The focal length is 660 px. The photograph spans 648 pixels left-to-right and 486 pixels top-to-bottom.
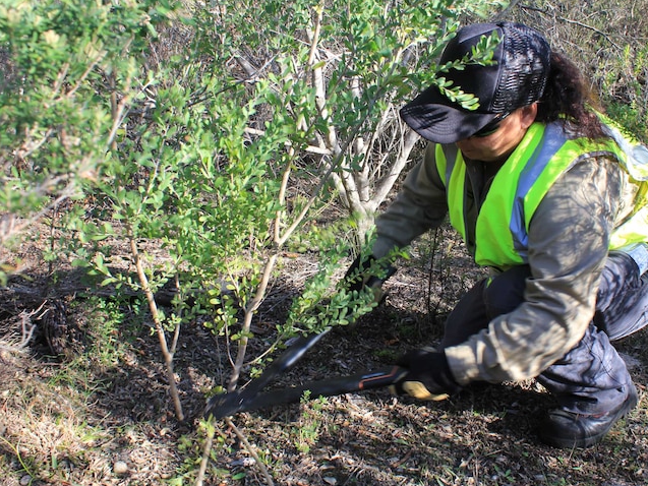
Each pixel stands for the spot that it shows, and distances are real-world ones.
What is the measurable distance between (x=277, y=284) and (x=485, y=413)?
133cm

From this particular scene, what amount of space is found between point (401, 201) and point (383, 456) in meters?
1.07

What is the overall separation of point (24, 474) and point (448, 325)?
5.45ft

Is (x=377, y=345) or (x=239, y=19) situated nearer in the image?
(x=239, y=19)

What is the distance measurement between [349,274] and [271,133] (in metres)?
0.85

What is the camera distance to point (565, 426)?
96.4 inches

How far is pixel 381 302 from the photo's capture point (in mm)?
3363

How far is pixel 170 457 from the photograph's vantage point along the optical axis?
2459mm

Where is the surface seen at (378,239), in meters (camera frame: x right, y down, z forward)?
(0.24, -0.02, 2.89)

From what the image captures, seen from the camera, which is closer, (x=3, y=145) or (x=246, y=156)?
(x=3, y=145)

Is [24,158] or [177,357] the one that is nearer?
[24,158]

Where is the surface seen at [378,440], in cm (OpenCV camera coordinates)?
(21, 77, 257)

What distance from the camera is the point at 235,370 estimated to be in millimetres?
2452

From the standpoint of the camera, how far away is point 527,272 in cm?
235

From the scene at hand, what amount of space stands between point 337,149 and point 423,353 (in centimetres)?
101

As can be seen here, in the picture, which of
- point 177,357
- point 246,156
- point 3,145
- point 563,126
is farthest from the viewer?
point 177,357

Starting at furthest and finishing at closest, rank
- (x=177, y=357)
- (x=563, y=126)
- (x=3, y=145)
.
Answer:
(x=177, y=357) > (x=563, y=126) > (x=3, y=145)

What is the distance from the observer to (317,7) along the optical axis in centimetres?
205

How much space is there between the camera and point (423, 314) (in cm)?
332

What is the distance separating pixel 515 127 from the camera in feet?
7.34

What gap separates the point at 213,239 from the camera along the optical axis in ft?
6.83

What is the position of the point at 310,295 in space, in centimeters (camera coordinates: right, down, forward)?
(-4, 18, 223)

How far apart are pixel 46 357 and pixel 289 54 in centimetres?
167
